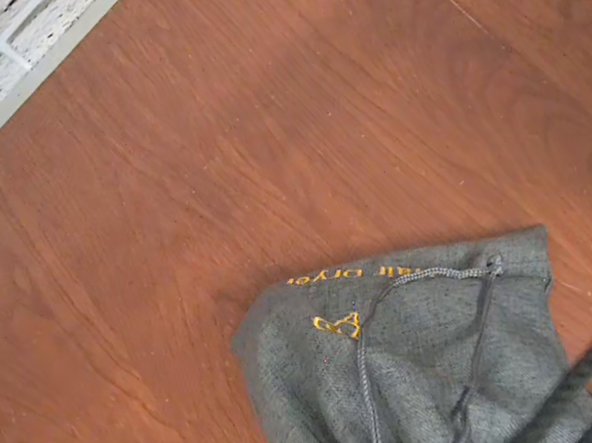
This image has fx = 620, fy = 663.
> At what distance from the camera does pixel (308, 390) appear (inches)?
11.4 inches
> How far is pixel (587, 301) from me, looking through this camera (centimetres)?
35.7 centimetres
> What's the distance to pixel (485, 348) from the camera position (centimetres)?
29.3 centimetres
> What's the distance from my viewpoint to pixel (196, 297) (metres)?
0.443 metres
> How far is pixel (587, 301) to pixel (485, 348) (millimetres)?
103 millimetres
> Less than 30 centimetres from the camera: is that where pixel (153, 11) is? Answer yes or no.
No
